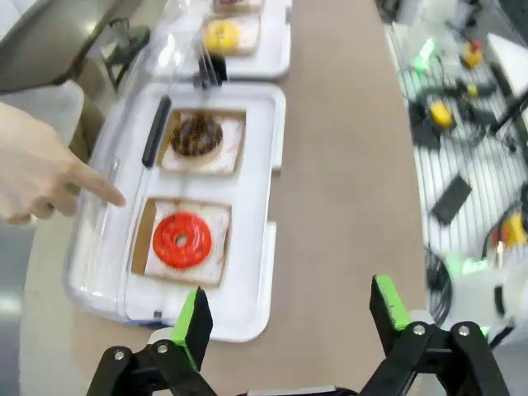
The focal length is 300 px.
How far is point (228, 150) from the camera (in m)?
0.514
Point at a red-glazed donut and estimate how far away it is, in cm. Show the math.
Pixel: (186, 224)
Edges: (162, 260), (202, 220)
Span in pixels = √((202 - 162)² + (260 - 220)²) = 57 px
Physical span ≈ 8.7 cm
Depth = focal length × physical span / span in pixels = 300 × 8.7 / 57 = 45.8 cm
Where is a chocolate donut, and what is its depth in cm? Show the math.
Pixel: (199, 135)
Edges: (173, 146), (220, 126)
Span in pixels = √((220 - 173)² + (146 - 126)²) = 51 px
Physical span ≈ 9.1 cm
Depth = focal length × physical span / span in pixels = 300 × 9.1 / 51 = 53.5 cm
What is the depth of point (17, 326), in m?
1.253
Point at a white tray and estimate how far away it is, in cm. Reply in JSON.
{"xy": [101, 282], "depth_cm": 28.6}
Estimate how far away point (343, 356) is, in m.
0.402
